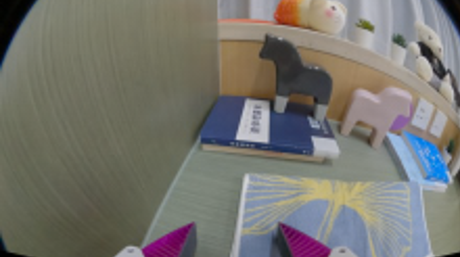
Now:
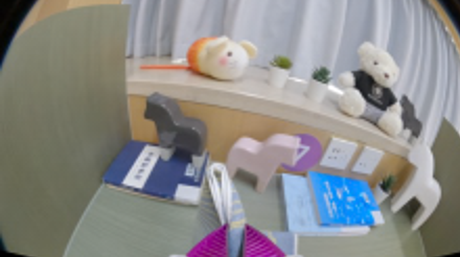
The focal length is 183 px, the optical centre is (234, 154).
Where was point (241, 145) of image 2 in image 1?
[364, 95]
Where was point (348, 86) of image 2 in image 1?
[417, 54]
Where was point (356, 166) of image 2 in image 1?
[432, 128]
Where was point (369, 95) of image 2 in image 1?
[431, 64]
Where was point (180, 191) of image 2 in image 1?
[317, 143]
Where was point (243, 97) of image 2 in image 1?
[356, 48]
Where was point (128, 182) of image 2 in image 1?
[243, 137]
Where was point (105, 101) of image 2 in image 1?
[203, 36]
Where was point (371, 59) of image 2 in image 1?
[426, 34]
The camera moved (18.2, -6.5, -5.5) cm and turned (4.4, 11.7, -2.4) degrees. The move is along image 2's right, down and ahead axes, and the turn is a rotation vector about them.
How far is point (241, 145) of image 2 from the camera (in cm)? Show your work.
Same point in image 1: (364, 95)
Lens distortion: too large to triangulate
Estimated depth: about 39.0 cm
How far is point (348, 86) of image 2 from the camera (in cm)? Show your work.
Same point in image 1: (417, 54)
Lens distortion: too large to triangulate
Estimated depth: about 40.9 cm
